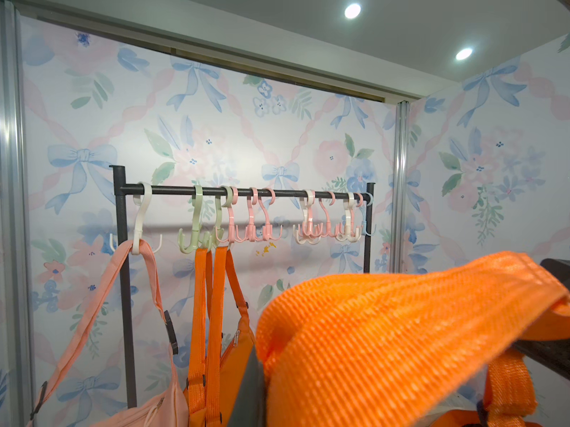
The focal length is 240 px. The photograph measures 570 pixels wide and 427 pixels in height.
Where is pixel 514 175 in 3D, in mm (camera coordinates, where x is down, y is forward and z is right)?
(-97, 716, 632)

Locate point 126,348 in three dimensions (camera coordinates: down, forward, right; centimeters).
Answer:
(23.6, 41.9, -29.6)

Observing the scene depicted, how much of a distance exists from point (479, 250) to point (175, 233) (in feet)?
3.044

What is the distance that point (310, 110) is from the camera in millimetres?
855

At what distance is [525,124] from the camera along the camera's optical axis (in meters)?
0.697

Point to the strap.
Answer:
(392,333)

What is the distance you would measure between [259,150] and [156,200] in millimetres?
342

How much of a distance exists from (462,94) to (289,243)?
72.8 centimetres

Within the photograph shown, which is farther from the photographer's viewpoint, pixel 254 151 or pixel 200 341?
pixel 254 151

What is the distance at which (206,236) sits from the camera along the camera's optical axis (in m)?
0.473

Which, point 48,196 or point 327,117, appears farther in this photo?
point 327,117

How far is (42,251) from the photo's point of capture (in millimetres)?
523

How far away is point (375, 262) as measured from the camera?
1015 millimetres

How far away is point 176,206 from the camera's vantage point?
2.181 ft

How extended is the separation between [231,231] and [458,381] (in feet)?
1.513

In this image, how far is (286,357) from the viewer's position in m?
0.075

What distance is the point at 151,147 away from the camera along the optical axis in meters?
0.630

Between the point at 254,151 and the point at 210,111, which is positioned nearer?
the point at 210,111
